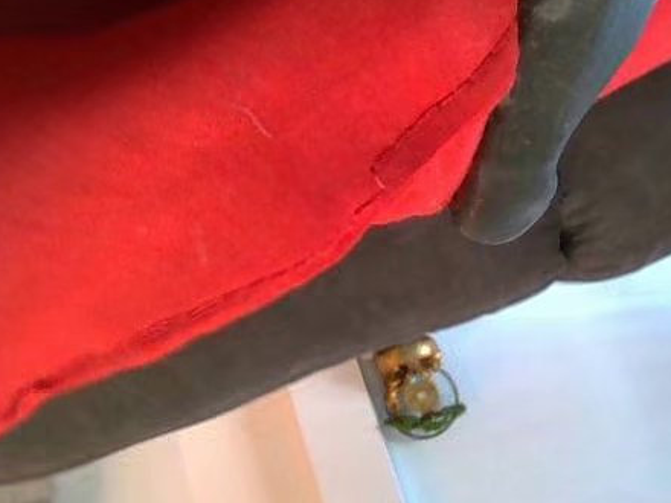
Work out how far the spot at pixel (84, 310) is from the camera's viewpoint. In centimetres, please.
6.3 centimetres from the camera.
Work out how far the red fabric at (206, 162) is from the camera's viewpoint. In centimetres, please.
5.8 centimetres from the camera.
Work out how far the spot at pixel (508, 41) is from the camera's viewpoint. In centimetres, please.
5.4 centimetres from the camera.
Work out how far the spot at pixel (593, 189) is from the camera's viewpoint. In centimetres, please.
60.1 centimetres from the camera.
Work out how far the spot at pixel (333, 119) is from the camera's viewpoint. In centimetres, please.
5.6 centimetres from the camera.
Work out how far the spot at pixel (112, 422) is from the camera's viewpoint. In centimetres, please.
58.5 centimetres from the camera.
